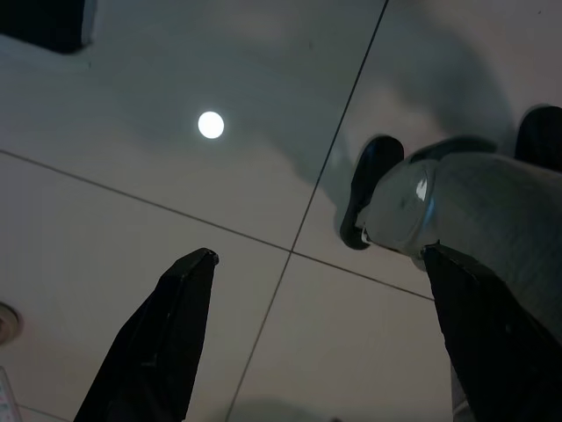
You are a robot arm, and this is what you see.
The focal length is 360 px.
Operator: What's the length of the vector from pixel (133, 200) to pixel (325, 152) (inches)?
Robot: 12.8
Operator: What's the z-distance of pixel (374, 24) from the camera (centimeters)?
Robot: 50.1
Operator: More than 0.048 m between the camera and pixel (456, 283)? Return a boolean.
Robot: True
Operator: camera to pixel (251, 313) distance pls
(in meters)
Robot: 0.645
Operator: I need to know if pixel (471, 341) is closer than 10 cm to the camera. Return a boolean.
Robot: True
